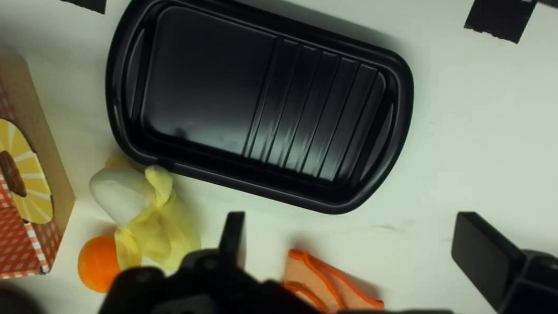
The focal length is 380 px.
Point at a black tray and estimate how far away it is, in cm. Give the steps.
Pixel: (260, 103)
Edge pixels: (108, 59), (403, 141)
Size in the image = √((403 − 108)² + (141 − 59)²) = 306 px
Physical size ≈ 26.0 cm
Depth = focal length × physical size ÷ size in the image = 380 × 26.0 ÷ 306 = 32.3 cm
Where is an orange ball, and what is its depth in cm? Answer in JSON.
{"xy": [99, 270], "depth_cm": 37.6}
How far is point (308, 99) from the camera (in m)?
0.342
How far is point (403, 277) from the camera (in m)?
0.424
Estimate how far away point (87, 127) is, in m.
0.360
